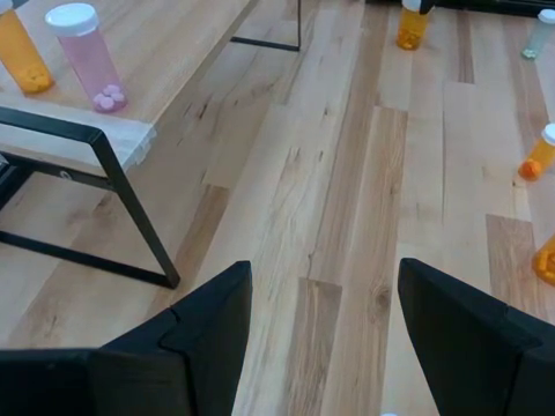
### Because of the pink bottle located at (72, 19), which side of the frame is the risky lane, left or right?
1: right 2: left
2

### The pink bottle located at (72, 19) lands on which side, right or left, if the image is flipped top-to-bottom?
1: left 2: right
1

